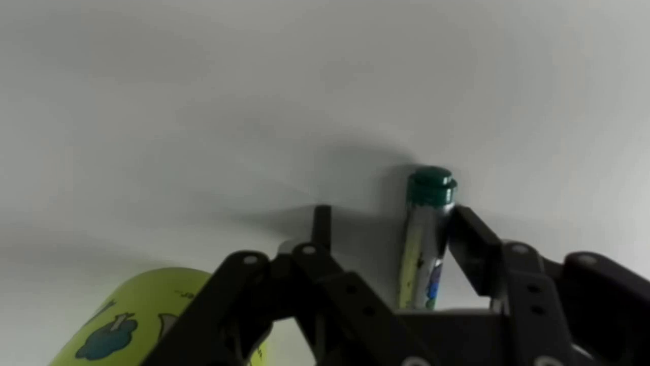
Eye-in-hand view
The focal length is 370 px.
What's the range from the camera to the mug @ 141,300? 5.9 inches from the camera.
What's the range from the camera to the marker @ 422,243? 6.3 inches from the camera.
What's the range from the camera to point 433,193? 6.0 inches from the camera.
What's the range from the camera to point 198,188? 6.3 inches from the camera.
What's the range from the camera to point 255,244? 6.7 inches from the camera.
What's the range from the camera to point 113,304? 6.0 inches from the camera.
